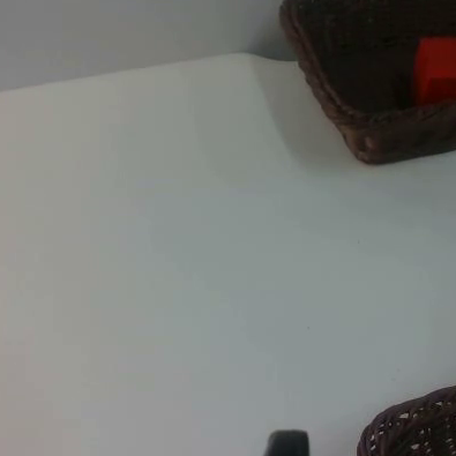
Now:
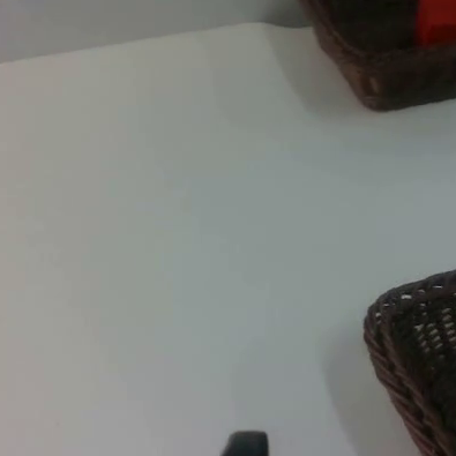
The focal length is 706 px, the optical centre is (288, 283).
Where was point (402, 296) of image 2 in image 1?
[400, 415]
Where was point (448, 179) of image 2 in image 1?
[446, 248]
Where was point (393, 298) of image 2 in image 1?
[390, 419]
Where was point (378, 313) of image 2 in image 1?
[372, 436]
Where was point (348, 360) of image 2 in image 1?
out of view
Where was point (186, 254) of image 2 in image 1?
[166, 336]
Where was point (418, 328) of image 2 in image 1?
[415, 447]
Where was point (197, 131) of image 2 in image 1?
[179, 184]
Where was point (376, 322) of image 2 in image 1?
[372, 450]
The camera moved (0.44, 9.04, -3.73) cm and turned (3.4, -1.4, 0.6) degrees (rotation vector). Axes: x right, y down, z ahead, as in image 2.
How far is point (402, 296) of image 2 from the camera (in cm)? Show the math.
Same point in image 1: (400, 415)
Lens distortion: small
Without the rotation = (400, 415) rotated by (-3.4, 1.4, -0.6) degrees = (421, 458)
Shift in y = 458 - 296 = 162 px
Pixels from centre = 458 - 283 = 175 px
Depth = (focal length × move down - pixels from centre × move ahead) / shift = (706 × 9.04 - 175 × (-3.73)) / 162 = (6382.24 - (-652.75)) / 162 = 7034.99 / 162 = 43.4 cm
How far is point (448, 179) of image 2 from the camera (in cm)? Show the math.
Same point in image 1: (446, 248)
Lens distortion: small
Without the rotation = (446, 248) rotated by (-3.4, 1.4, -0.6) degrees = (464, 288)
Shift in y = 288 - 179 = 109 px
Pixels from centre = 288 - 283 = 5 px
Depth = (focal length × move down - pixels from centre × move ahead) / shift = (706 × 9.04 - 5 × (-3.73)) / 109 = (6382.24 - (-18.65)) / 109 = 6400.89 / 109 = 58.7 cm
